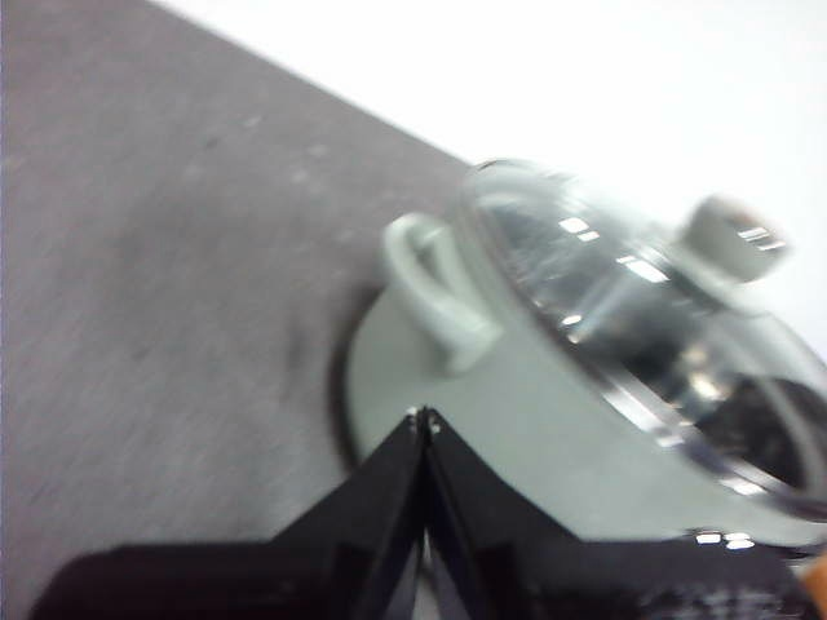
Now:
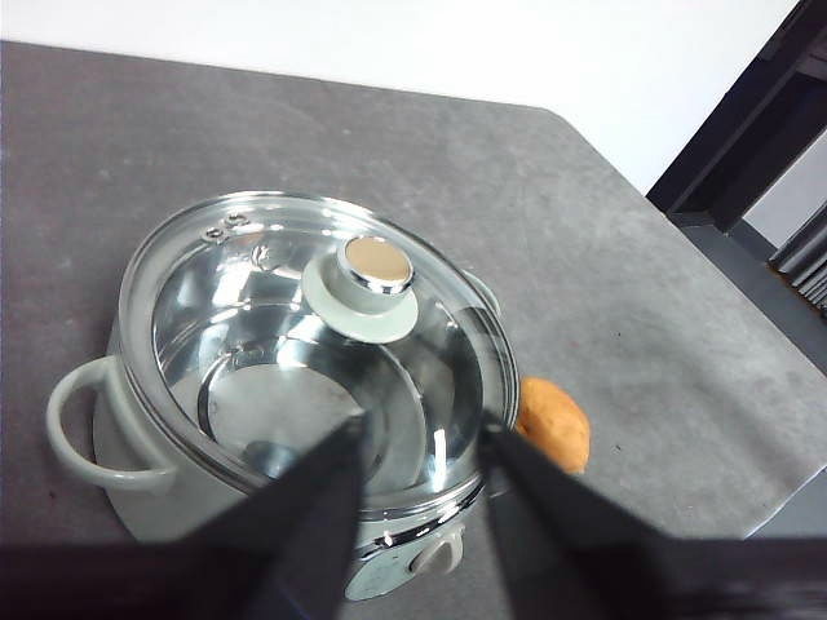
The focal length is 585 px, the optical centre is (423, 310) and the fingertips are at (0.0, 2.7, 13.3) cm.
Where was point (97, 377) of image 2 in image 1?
[428, 237]
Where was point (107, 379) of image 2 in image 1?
[439, 240]
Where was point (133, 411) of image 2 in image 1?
[466, 266]
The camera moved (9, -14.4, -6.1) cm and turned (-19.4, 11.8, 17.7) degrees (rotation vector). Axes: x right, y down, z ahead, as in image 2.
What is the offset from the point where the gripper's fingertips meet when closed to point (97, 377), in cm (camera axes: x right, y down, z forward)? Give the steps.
Same point in image 1: (428, 237)
Lens distortion: small
Without the rotation = (428, 237) rotated by (19.4, -11.8, -17.7) degrees = (241, 39)
Parallax in y = 39 - 377 = -338 px
Pixels from centre = 39 - 310 = -271 px
Depth = (focal length * move down - pixels from centre * move ahead) / parallax = (585 * (-14.4) - (-271) * (-6.1)) / (-338) = (-8424 - 1653.1) / (-338) = -10077.1 / (-338) = 29.8 cm
Right of the camera: about -16.4 cm
Down from the camera: about 3.4 cm
From the fingertips = (right, down, depth) - fingertips = (-16.4, 3.4, 29.8) - (0.0, 2.7, 13.3) = (-16.4, 0.7, 16.5) cm
Between the fingers? no
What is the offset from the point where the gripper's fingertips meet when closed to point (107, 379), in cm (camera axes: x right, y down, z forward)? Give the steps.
Same point in image 1: (439, 240)
Lens distortion: small
Without the rotation = (439, 240) rotated by (19.4, -11.8, -17.7) degrees = (255, 39)
Parallax in y = 39 - 379 = -340 px
Pixels from centre = 39 - 310 = -271 px
Depth = (focal length * move down - pixels from centre * move ahead) / parallax = (585 * (-14.4) - (-271) * (-6.1)) / (-340) = (-8424 - 1653.1) / (-340) = -10077.1 / (-340) = 29.6 cm
Right of the camera: about -15.8 cm
Down from the camera: about 3.4 cm
From the fingertips = (right, down, depth) - fingertips = (-15.8, 3.4, 29.6) - (0.0, 2.7, 13.3) = (-15.8, 0.7, 16.3) cm
Between the fingers? no
